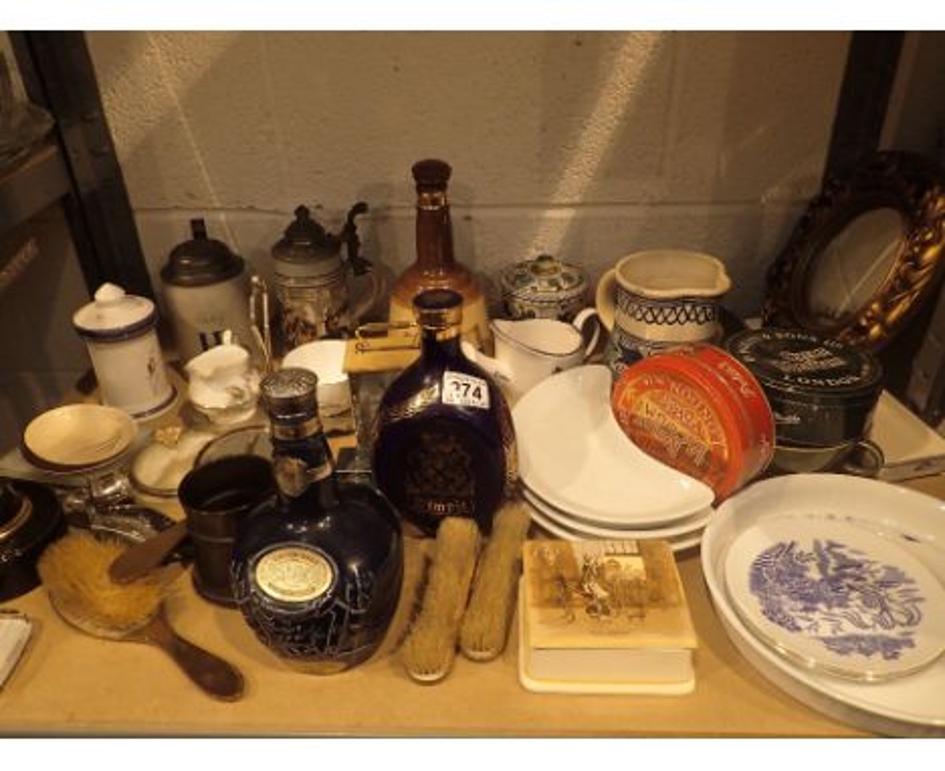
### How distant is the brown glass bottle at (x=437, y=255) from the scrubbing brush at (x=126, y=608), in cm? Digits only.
45.2

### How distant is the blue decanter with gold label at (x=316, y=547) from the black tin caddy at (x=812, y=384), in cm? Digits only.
43.7

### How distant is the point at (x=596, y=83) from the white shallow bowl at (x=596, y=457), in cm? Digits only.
38.7

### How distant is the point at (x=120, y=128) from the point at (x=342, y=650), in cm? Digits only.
63.4

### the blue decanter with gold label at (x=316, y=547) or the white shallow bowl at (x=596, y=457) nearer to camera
blue decanter with gold label

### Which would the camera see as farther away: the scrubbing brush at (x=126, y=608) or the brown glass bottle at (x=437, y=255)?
brown glass bottle

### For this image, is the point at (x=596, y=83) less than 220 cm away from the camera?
yes

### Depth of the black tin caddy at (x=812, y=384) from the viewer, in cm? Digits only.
105.7

